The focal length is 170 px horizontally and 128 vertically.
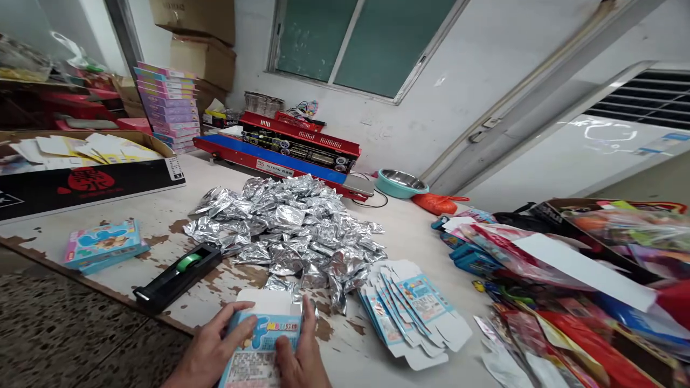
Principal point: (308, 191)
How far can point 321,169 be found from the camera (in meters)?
0.837

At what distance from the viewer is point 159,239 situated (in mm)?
460

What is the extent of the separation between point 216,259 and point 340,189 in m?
0.540

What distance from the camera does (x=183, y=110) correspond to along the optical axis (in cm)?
78.0

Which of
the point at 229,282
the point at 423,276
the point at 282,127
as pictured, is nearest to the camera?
the point at 229,282

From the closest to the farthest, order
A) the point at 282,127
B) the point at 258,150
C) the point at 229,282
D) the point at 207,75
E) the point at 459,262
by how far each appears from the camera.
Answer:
1. the point at 229,282
2. the point at 459,262
3. the point at 282,127
4. the point at 258,150
5. the point at 207,75

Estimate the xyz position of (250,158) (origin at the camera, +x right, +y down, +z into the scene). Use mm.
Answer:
(-273, -205, 791)

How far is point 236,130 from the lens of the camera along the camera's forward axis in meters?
1.201

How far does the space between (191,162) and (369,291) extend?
108.4 cm

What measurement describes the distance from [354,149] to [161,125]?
0.901m

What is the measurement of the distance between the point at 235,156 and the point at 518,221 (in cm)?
152.6

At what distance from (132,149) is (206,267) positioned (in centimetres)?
62.0

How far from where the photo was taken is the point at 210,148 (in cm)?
84.7

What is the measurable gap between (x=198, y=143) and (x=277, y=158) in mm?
396

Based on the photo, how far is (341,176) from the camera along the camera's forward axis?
0.799 m

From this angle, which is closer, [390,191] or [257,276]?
[257,276]

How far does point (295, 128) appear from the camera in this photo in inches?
33.11

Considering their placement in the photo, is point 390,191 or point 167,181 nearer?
point 167,181

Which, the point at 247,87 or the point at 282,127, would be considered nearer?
the point at 282,127

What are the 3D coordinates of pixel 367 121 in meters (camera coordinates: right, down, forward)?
(0.656, -1.020, 1.844)

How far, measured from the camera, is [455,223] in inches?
30.03

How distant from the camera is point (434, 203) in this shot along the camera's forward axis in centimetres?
92.8

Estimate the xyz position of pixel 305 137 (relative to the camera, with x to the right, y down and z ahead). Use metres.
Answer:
(-0.012, -0.357, 0.833)
